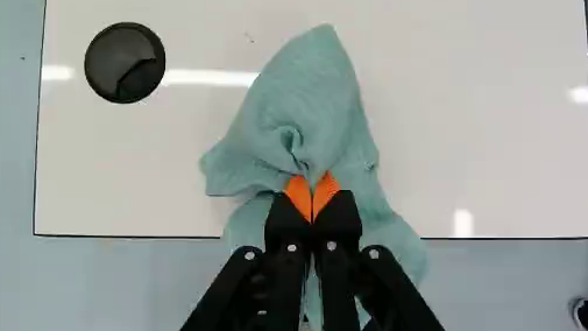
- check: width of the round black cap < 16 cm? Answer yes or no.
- Yes.
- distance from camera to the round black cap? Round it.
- 30 cm.
